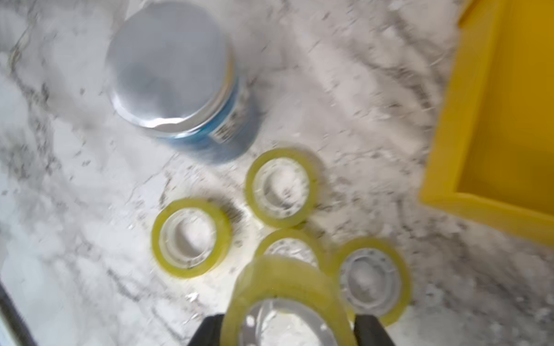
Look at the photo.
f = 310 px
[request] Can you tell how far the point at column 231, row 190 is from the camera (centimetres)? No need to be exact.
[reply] around 22 cm
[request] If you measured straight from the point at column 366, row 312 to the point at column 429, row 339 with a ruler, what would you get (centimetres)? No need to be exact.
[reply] around 4 cm
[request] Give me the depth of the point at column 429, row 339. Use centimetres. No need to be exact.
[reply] around 19 cm
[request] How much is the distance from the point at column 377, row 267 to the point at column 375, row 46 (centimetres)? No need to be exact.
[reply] around 14 cm
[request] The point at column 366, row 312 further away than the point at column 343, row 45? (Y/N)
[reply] N
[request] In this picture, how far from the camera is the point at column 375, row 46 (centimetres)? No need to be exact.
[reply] around 22 cm
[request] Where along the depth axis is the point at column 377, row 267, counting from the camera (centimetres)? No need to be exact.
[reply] around 20 cm
